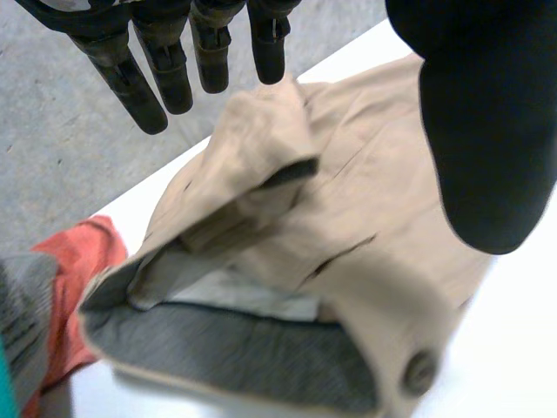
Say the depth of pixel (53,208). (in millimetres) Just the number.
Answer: 569
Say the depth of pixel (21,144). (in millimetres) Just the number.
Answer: 527
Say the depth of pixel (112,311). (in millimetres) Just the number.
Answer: 248
